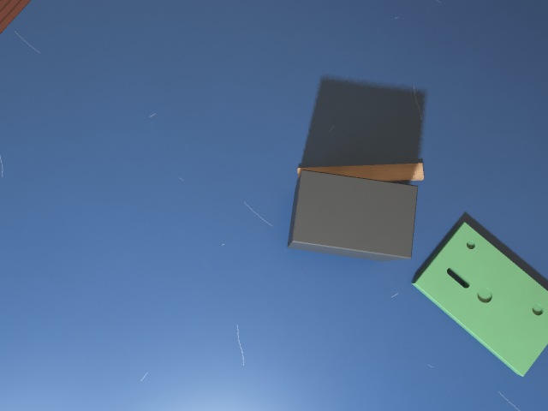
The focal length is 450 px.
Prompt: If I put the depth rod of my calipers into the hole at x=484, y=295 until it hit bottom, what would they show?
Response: roughly 3 mm

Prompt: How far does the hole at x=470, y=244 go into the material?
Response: roughly 4 mm

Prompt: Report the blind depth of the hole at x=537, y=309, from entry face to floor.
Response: roughly 3 mm

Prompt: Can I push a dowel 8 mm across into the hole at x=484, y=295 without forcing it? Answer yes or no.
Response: yes

